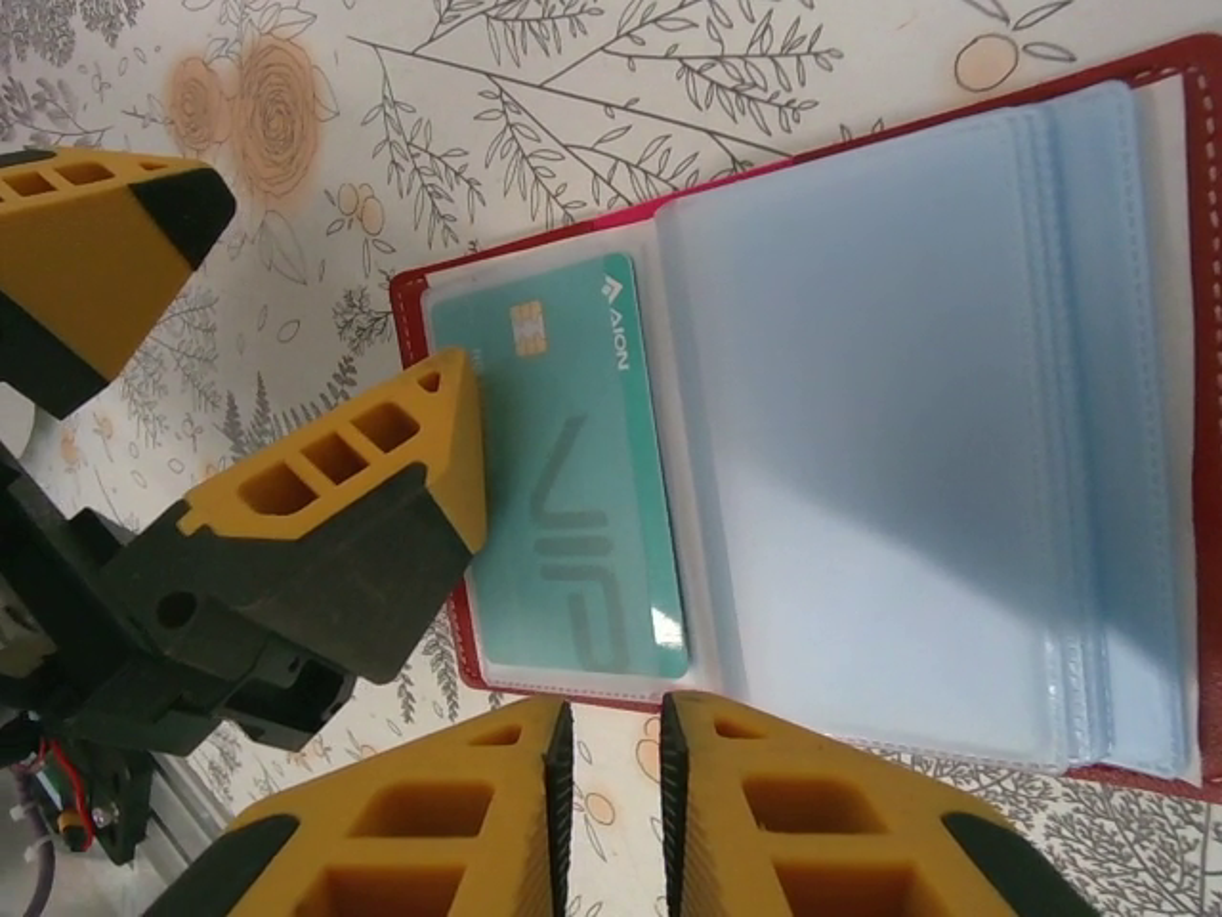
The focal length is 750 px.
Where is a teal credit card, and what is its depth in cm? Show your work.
Position in the image: (575, 581)
Edge pixels: (528, 278), (585, 671)
Size in the image = sqrt((585 - 528)^2 + (671 - 278)^2) = 397 px
Real size: about 8.7 cm
Depth = focal length * real size / size in the image = 750 * 8.7 / 397 = 16.4 cm
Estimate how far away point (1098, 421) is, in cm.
10.6
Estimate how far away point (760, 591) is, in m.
0.14
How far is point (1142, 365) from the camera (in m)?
0.10
